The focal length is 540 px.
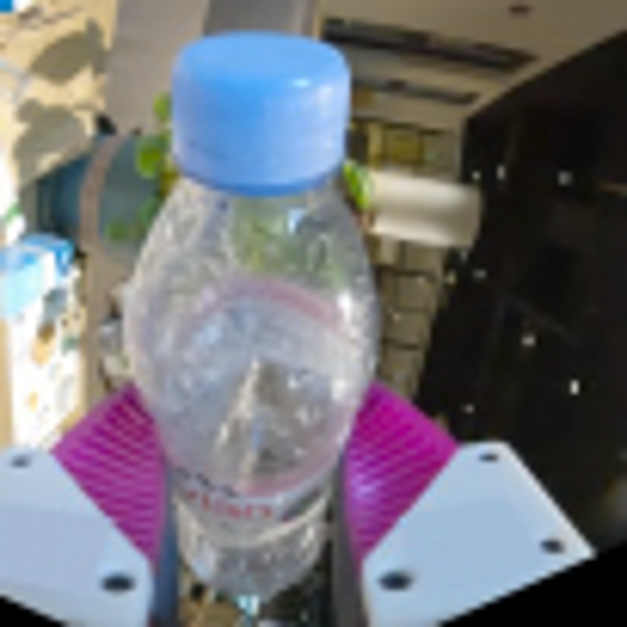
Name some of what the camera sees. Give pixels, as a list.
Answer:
- water bottle (261, 310)
- blue cap (267, 101)

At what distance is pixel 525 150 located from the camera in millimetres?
4428

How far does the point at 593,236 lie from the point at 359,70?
2.789m

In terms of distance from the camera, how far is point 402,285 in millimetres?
6605

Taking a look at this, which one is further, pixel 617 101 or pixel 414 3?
pixel 617 101

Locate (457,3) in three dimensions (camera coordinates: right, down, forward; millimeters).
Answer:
(799, -1545, 2379)

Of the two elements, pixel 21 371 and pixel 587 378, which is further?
pixel 587 378

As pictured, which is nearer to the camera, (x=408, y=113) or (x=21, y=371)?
(x=21, y=371)

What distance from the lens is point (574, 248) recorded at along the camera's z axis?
3712mm

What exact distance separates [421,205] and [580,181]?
6.358 feet

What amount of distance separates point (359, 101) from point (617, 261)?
13.079ft

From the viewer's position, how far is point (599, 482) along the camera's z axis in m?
3.173

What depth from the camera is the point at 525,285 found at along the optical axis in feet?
15.025

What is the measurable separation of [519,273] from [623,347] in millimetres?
1741

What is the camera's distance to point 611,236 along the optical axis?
3.205 m

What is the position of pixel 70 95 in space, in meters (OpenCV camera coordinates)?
(-0.206, -0.176, 0.393)

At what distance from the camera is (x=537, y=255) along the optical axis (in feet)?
14.190

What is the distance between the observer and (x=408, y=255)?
6.485m
